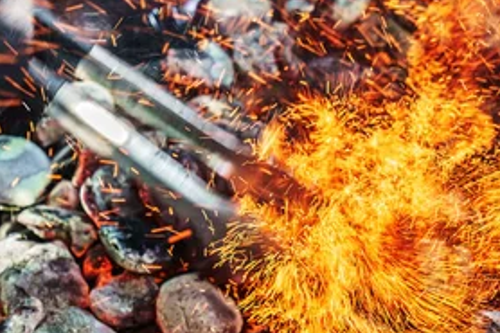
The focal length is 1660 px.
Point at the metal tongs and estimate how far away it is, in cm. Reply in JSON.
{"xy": [157, 117], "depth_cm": 109.3}
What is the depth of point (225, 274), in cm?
103.0
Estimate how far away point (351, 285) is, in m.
1.014
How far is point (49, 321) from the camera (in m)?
0.992
